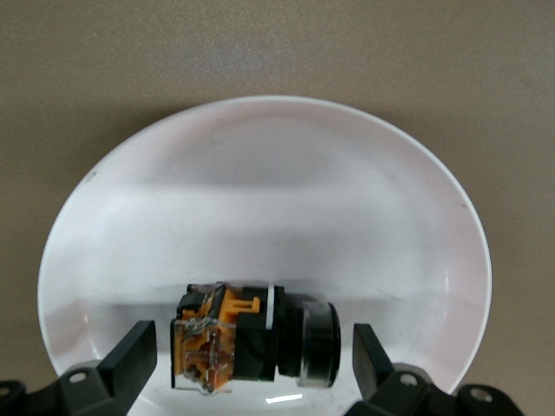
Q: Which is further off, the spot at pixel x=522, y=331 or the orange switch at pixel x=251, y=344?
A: the spot at pixel x=522, y=331
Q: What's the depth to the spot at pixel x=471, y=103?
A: 5.3 inches
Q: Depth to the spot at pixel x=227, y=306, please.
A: 5.4 inches
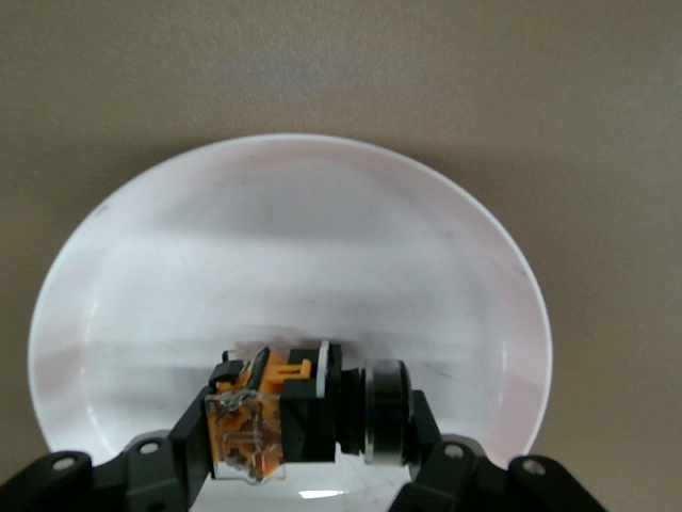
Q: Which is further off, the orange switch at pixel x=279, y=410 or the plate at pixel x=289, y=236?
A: the plate
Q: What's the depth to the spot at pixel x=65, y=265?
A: 5.0 inches
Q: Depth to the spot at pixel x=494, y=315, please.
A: 6.2 inches
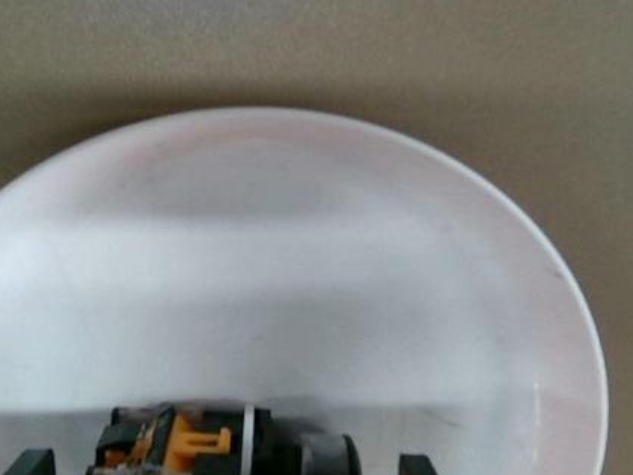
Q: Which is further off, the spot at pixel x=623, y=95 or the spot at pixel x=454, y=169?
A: the spot at pixel x=623, y=95
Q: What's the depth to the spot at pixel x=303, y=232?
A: 5.8 inches
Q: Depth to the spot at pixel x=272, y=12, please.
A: 5.3 inches
